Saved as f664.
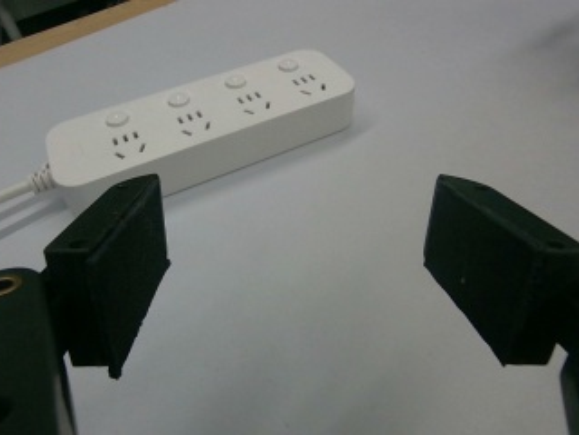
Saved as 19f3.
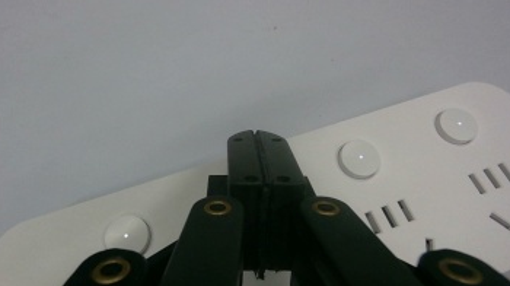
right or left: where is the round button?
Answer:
Right
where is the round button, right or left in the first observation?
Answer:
Left
